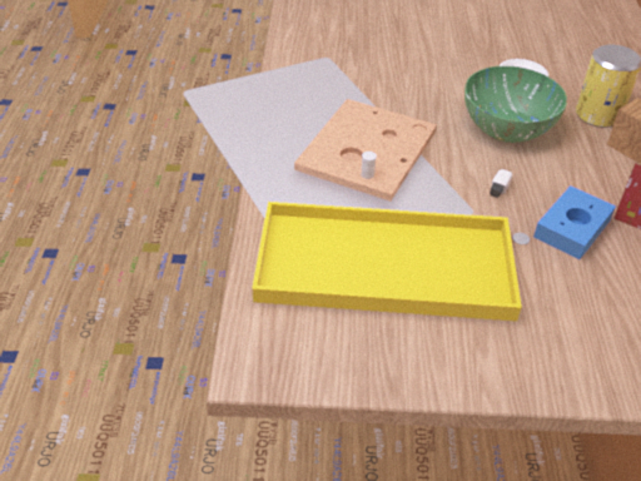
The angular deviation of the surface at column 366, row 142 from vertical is 90°.
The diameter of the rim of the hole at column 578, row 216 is 3.4 centimetres.
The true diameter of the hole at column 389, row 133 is 2.3 centimetres.
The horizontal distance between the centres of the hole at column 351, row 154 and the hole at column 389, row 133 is 8.0 centimetres.
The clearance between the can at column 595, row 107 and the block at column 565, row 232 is 19.7 centimetres.
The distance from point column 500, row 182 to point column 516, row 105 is 21.6 centimetres.
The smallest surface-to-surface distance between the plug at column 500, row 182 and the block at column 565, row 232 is 7.3 centimetres.
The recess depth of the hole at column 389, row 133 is 0.9 centimetres.
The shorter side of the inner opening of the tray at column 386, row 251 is 14.9 centimetres.
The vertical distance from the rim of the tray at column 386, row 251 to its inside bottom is 2.0 centimetres.
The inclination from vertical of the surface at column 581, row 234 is 89°.
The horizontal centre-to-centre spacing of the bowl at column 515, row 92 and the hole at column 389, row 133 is 19.6 centimetres.
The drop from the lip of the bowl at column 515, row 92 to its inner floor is 6.0 centimetres.
